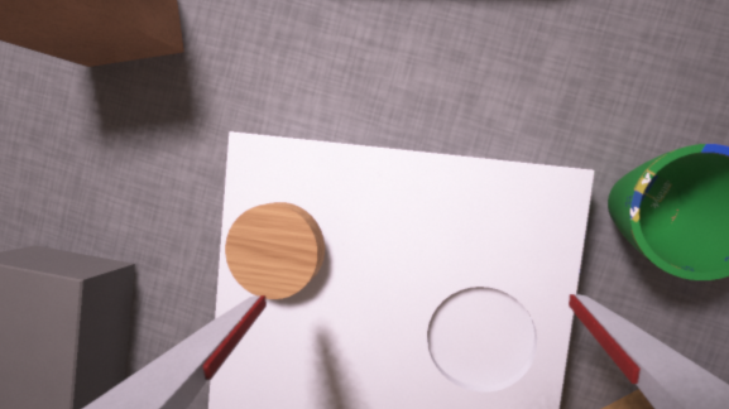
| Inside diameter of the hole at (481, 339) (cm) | 4.8 |
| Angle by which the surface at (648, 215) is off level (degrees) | 0 |
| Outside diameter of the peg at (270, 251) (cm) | 4.1 |
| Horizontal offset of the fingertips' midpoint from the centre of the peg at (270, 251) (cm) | 6.4 |
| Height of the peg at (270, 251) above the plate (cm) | 1.0 |
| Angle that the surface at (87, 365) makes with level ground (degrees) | 90 |
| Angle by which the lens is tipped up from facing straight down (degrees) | 13 |
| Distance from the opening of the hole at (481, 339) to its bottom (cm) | 0.4 |
